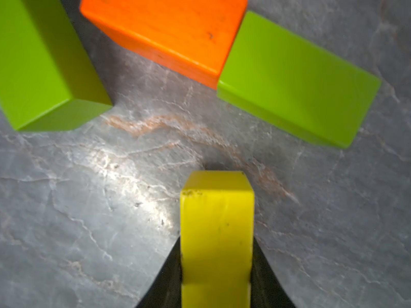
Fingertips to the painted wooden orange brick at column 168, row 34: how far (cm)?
It measures 9.8 cm.
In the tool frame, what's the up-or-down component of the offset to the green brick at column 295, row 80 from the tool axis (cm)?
Just 8.0 cm up.
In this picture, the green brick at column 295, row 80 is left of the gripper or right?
Right, as far as I can tell.
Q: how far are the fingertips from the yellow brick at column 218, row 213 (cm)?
4.0 cm, roughly.
